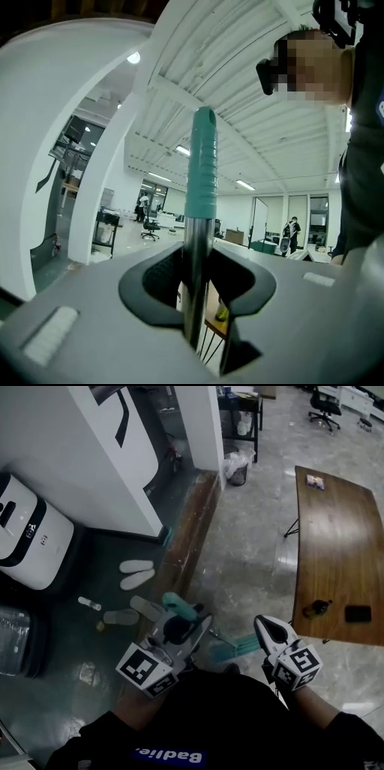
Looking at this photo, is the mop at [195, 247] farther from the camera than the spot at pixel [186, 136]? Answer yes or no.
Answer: no
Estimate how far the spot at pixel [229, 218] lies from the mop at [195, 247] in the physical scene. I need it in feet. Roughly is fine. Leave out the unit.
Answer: 20
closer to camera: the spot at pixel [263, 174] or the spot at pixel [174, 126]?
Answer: spot at pixel [174, 126]
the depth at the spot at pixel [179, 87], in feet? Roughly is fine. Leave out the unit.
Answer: 4
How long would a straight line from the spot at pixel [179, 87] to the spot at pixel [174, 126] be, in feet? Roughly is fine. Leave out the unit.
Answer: 3
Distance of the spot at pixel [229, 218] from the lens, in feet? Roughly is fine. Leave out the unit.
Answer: 19
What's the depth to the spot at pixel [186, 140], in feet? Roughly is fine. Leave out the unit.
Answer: 9
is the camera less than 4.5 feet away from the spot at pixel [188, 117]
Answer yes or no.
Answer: no
